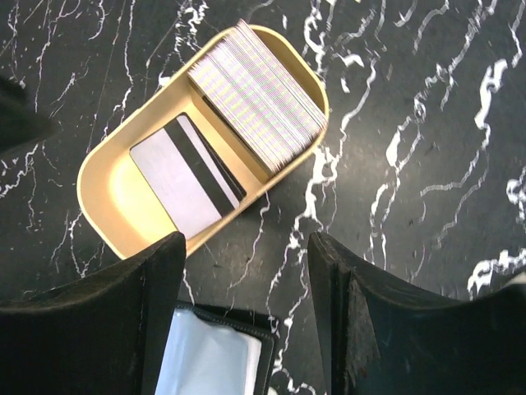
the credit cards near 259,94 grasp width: 49 millimeters
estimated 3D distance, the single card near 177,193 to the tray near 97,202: 60 millimeters
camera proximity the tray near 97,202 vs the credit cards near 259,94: the credit cards
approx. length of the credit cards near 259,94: 87 millimeters
